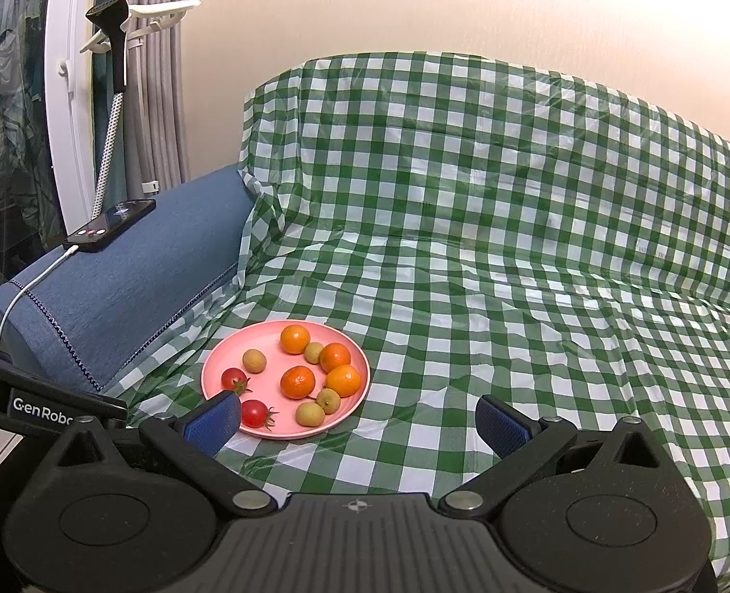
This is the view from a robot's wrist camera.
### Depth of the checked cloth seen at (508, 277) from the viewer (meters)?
0.663 meters.

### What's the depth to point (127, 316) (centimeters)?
36.7 centimeters.

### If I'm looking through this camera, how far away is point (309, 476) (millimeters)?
313 millimeters.

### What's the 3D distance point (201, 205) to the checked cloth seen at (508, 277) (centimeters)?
57.1 centimeters.

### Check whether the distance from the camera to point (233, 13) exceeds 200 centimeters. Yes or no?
No.

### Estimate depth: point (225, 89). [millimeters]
915 millimeters.

